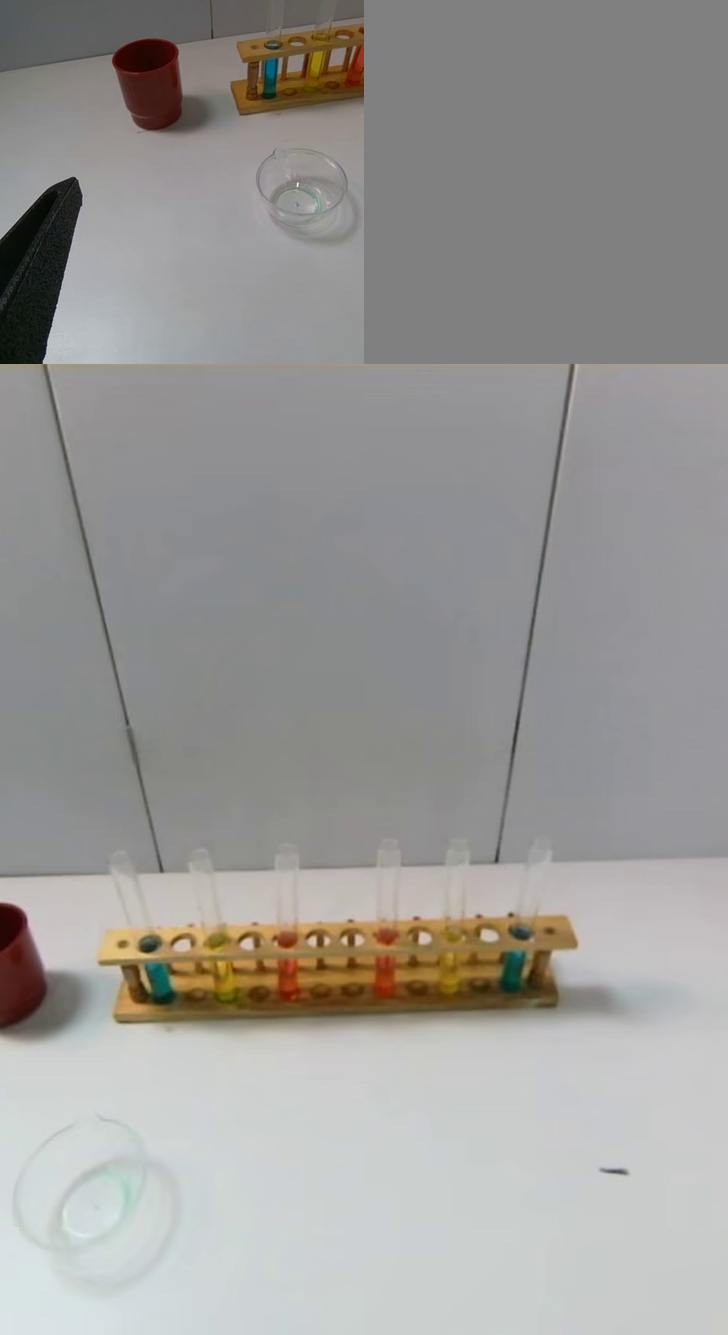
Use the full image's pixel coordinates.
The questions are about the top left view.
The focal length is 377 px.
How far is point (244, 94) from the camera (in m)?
0.518
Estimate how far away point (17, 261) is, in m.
0.089
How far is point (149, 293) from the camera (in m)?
0.356
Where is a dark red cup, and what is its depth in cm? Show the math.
Position in the image: (149, 82)
Edge pixels: (140, 40), (167, 126)
Apparent size = √((167 - 140)² + (126 - 40)²) = 90 px
Actual size ≈ 11.6 cm
Distance from the camera = focal length × actual size / apparent size = 377 × 11.6 / 90 = 48.6 cm
